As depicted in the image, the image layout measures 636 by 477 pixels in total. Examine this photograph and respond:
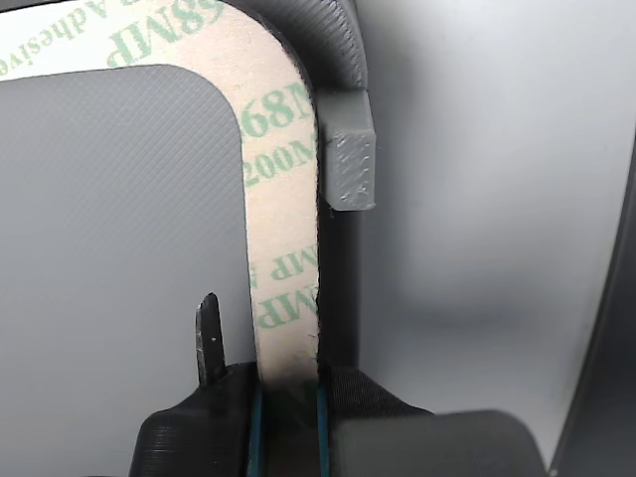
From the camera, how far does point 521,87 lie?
0.526 ft

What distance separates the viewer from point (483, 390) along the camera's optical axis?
0.21 meters

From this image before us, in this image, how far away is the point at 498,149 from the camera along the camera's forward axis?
17.0cm

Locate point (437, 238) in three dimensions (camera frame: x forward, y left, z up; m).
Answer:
(0.184, -0.029, 0.004)

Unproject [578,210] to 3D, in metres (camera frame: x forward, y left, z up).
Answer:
(0.178, -0.069, 0.012)

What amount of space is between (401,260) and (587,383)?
82mm

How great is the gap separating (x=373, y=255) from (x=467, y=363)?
5.0cm

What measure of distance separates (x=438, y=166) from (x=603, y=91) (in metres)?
0.05

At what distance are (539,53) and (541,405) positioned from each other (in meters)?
0.12

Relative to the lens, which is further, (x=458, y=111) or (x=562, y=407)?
(x=562, y=407)

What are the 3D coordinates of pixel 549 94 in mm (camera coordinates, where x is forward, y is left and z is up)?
(161, -56, 40)

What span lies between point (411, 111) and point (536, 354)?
0.295 feet

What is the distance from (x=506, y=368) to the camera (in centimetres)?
20.8

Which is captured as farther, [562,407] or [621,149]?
[562,407]

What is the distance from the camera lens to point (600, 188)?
17.5 cm

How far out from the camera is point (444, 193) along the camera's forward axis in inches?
6.95

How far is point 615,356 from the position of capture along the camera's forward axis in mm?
203

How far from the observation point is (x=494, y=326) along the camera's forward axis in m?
0.20

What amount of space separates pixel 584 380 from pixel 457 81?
0.367ft

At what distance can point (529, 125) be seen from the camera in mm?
166
